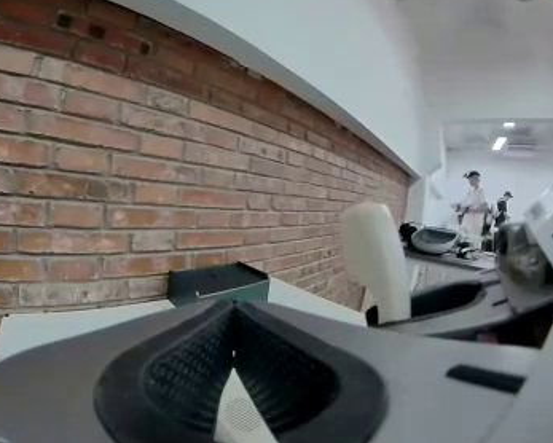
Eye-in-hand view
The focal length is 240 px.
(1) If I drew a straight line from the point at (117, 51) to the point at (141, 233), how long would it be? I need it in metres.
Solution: 0.432 metres.
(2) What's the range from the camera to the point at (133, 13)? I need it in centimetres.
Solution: 37.0 centimetres.
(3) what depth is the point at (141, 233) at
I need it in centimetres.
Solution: 51.4 centimetres.
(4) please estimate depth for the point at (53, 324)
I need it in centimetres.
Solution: 35.2 centimetres.
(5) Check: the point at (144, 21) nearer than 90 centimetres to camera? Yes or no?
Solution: Yes.
